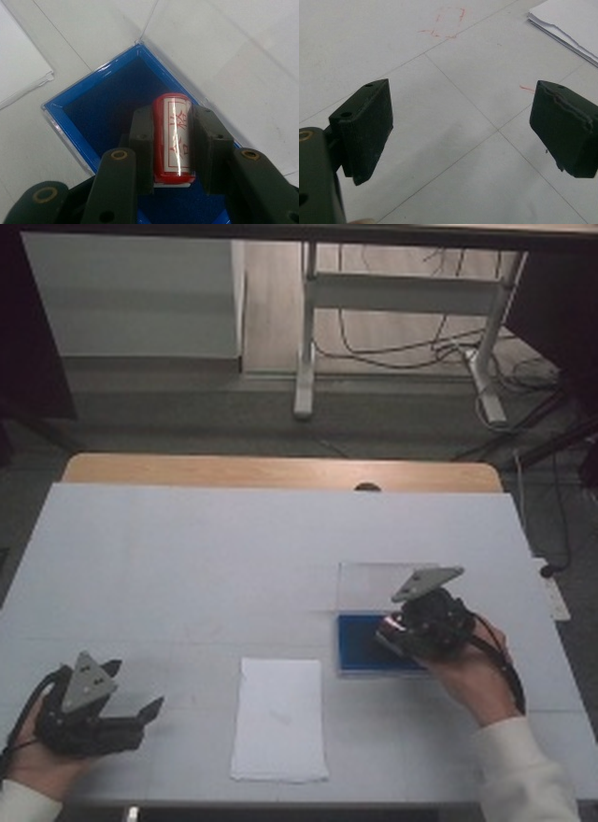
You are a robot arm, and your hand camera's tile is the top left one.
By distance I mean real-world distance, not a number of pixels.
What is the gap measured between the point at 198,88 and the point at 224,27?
0.071m

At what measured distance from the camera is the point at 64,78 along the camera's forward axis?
0.158 meters

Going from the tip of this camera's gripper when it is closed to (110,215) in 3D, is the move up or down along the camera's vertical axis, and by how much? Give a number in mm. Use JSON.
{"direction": "down", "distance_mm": 18}

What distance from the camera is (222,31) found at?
0.612 feet

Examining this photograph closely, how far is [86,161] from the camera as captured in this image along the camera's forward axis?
0.126m

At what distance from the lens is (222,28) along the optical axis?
0.188m

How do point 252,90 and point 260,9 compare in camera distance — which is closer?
point 252,90

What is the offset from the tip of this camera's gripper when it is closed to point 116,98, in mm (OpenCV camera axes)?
(-34, -16, 28)

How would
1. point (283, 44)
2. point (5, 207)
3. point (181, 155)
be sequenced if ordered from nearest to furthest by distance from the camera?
point (181, 155) < point (5, 207) < point (283, 44)

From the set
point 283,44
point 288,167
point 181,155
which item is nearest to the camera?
point 181,155

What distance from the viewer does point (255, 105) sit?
0.165 metres

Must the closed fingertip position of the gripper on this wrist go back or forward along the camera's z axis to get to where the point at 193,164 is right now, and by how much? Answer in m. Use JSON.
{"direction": "back", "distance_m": 0.025}

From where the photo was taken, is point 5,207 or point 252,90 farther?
point 252,90

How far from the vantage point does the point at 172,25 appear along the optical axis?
18.4 cm

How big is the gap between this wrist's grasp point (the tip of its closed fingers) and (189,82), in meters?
0.066

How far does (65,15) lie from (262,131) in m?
0.191

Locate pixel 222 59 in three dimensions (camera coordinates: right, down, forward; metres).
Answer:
(0.065, -0.046, 0.177)

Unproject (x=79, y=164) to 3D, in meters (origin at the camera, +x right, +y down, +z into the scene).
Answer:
(-0.047, 0.036, 0.139)

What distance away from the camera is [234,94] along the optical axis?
166 mm

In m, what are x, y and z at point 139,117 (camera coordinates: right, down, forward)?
(-0.004, 0.003, 0.094)

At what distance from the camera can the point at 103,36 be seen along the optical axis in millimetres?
173

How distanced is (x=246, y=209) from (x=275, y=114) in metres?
0.130

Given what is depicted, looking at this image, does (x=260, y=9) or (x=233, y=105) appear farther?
(x=260, y=9)

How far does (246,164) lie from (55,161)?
4.78 inches

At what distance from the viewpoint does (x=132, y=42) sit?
0.174m

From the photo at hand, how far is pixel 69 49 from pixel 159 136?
12.1 cm

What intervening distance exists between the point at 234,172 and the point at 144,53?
0.363 feet
